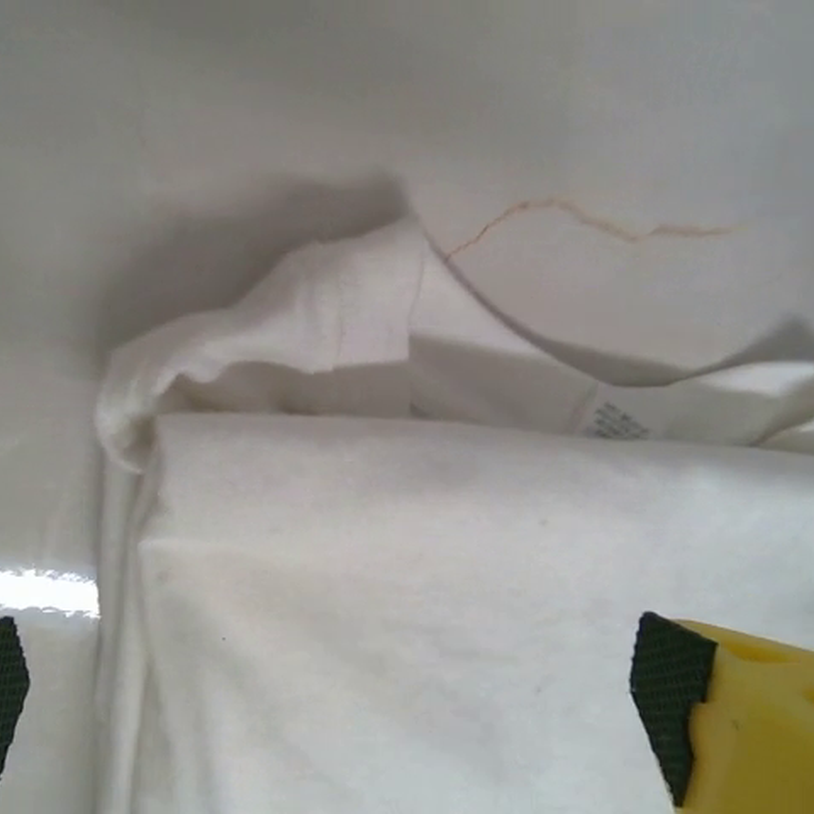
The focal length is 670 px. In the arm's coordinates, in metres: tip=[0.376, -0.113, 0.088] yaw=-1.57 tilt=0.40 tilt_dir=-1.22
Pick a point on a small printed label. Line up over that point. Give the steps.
Small printed label: at (623, 419)
Where the gripper would land: (241, 516)
Offset right in the picture ≈ 0.118 m
Offset up in the picture ≈ -0.002 m
Picture right, in the arm's axes = (cos(yaw), sin(yaw)) = (cos(-1.57), sin(-1.57)) = (0.001, -1.000)
Picture up, in the arm's axes = (-sin(yaw), cos(yaw)) = (1.000, 0.001)
Move = offset right * picture right + offset up * picture up = 0.118 * (0.001, -1.000) + (-0.002) * (1.000, 0.001) = (-0.002, -0.118) m
New position = tip + move = (0.376, -0.113) + (-0.002, -0.118) = (0.374, -0.231) m
Length of the move = sqrt((-0.002)^2 + (-0.118)^2) = 0.118 m
Already lined up (within 0.02 m)? 0.118 >= 0.02, so no
